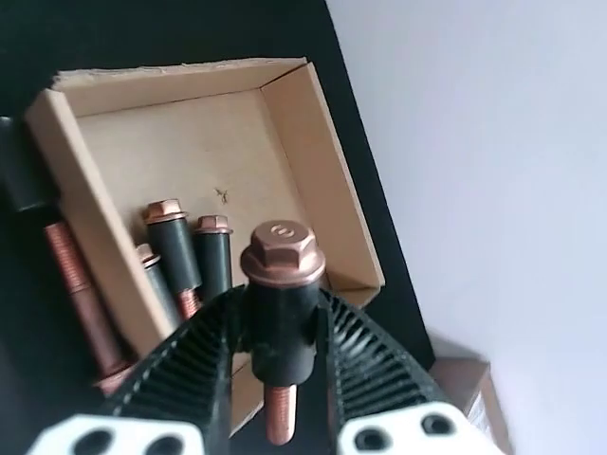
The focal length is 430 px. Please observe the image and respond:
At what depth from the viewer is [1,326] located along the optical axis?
0.161 metres

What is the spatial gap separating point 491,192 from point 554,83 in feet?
0.301

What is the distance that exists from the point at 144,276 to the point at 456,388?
31.3 cm

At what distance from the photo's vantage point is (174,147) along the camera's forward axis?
23.1cm

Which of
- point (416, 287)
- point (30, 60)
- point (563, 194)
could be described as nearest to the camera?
point (30, 60)

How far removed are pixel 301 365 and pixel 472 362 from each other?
0.335 meters

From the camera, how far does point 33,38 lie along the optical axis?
0.185 m

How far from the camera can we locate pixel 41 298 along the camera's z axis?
17.3 cm

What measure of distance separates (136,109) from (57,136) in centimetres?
6.2

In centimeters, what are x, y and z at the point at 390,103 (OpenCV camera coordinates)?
(6.7, -10.9, 37.6)

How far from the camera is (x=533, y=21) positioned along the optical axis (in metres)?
0.294

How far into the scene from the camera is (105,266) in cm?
17.7

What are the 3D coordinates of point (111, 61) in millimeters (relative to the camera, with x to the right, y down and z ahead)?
(-99, -82, 211)

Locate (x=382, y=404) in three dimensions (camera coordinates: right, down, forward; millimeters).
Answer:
(14, 36, 87)

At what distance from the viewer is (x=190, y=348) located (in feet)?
0.324

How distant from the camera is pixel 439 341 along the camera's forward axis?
429 mm

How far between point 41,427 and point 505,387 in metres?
0.383

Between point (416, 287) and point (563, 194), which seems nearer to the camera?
point (563, 194)

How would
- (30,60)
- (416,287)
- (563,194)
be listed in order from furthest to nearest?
(416,287)
(563,194)
(30,60)

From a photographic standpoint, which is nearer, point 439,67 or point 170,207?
point 170,207

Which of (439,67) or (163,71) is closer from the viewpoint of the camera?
(163,71)

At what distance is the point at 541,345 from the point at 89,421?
0.385 meters

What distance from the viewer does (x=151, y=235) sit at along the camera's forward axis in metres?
0.211
